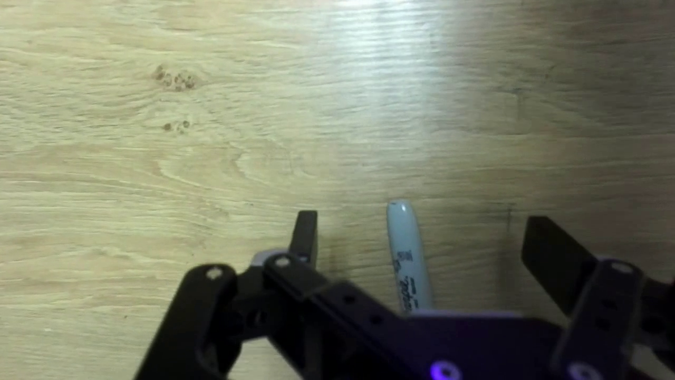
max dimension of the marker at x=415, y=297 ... 0.06 meters.
